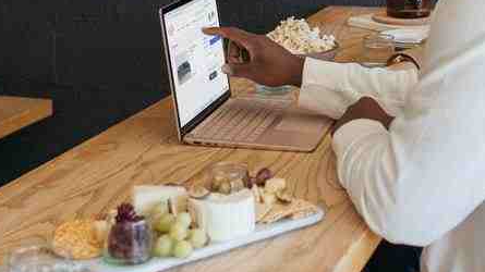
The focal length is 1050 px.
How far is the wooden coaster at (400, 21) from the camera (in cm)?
282.6
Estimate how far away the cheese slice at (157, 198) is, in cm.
140.8
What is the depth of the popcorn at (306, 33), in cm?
247.9
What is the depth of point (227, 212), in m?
1.362
